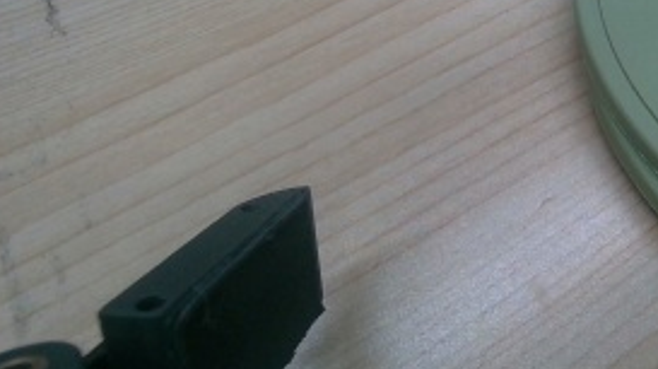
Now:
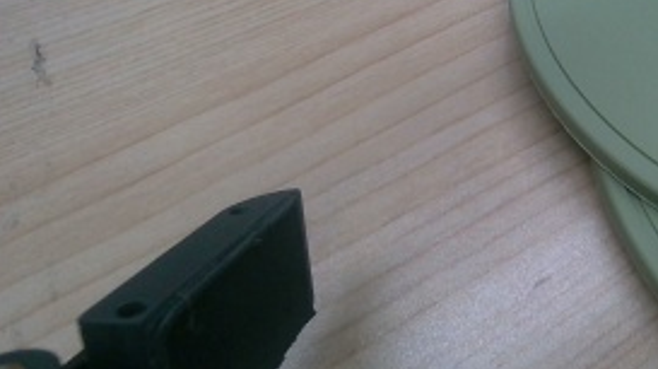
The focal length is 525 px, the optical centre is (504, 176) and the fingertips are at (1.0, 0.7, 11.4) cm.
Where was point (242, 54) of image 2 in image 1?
[252, 4]
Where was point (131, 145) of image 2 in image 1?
[151, 88]
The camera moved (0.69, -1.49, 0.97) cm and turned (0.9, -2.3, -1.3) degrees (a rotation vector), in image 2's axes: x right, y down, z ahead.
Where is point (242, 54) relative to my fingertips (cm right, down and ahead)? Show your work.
Match in image 1: (252, 4)
Lens distortion: small
With the camera's turn undone = (252, 4) rotated by (-0.9, 2.3, 1.3) degrees = (282, 11)
Parallax in y = 11 - 54 = -43 px
Pixels from centre = 11 - 176 = -165 px
Depth = (focal length × move down - pixels from centre × move ahead) / parallax = (525 × (-1.49) - (-165) × 0.97) / (-43) = (-782.25 - (-160.05)) / (-43) = -622.2 / (-43) = 14.5 cm
Right of the camera = (x - centre x) × depth / focal length = (242 - 504) × 14.5 / 525 = -7.2 cm
Down from the camera = (y - centre y) × depth / focal length = (54 - 176) × 14.5 / 525 = -3.4 cm
From the fingertips = (right, down, depth) - fingertips = (-7.2, -3.4, 14.5) - (1.0, 0.7, 11.4) = (-8.2, -4.1, 3.1) cm
Between the fingers? no
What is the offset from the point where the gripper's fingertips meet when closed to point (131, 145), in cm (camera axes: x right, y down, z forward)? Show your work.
Match in image 1: (151, 88)
Lens distortion: small
With the camera's turn undone = (151, 88) rotated by (-0.9, 2.3, 1.3) degrees = (184, 91)
Parallax in y = 91 - 145 = -54 px
Pixels from centre = 91 - 176 = -85 px
Depth = (focal length × move down - pixels from centre × move ahead) / parallax = (525 × (-1.49) - (-85) × 0.97) / (-54) = (-782.25 - (-82.45)) / (-54) = -699.8 / (-54) = 13.0 cm
Right of the camera = (x - centre x) × depth / focal length = (131 - 504) × 13.0 / 525 = -9.2 cm
Down from the camera = (y - centre y) × depth / focal length = (145 - 176) × 13.0 / 525 = -0.8 cm
From the fingertips = (right, down, depth) - fingertips = (-9.2, -0.8, 13.0) - (1.0, 0.7, 11.4) = (-10.2, -1.5, 1.6) cm
Between the fingers? no
